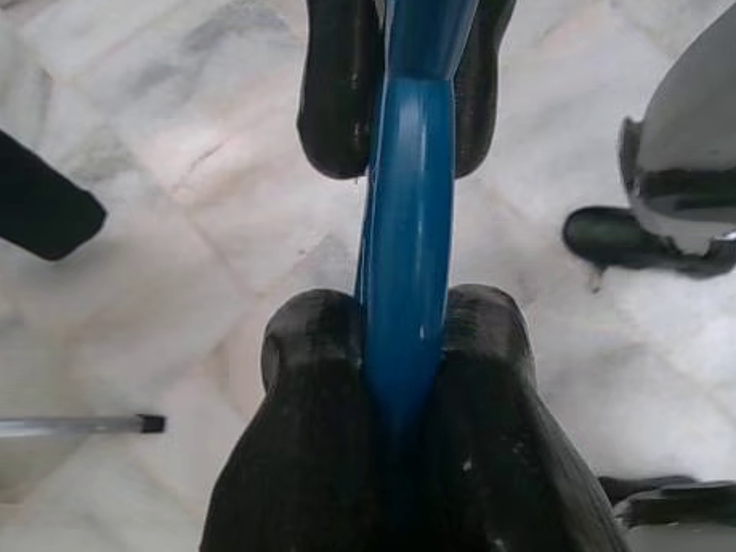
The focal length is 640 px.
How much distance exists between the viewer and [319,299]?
0.344 feet

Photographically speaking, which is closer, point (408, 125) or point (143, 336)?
point (408, 125)

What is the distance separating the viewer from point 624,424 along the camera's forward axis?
0.733 m

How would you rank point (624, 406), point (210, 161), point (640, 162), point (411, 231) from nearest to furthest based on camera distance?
point (411, 231) → point (640, 162) → point (624, 406) → point (210, 161)

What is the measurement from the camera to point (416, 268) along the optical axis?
3.03 inches

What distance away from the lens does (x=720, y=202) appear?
40.6cm

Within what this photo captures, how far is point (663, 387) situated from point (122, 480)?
2.221ft

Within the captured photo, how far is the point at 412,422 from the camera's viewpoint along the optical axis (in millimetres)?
73

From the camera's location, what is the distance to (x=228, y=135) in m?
0.864

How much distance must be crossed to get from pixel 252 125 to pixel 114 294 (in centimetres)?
29.4

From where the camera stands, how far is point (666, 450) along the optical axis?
724 mm

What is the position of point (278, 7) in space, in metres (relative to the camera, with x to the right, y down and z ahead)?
(-0.124, -0.368, 0.885)

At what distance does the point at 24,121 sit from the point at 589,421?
0.868m

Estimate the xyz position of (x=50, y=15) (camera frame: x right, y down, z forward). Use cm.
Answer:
(-47.0, -38.7, 93.5)

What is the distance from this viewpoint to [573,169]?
2.624 ft

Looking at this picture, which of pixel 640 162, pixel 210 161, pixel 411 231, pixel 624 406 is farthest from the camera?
pixel 210 161

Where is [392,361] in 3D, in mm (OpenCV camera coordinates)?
(3, 10, 73)

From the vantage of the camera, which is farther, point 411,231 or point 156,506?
point 156,506

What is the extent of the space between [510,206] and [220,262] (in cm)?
37.6

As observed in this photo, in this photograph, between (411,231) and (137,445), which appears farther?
(137,445)

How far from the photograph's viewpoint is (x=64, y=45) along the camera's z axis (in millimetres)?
923

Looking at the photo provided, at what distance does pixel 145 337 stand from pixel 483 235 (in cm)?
45.9

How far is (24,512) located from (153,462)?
7.85 inches
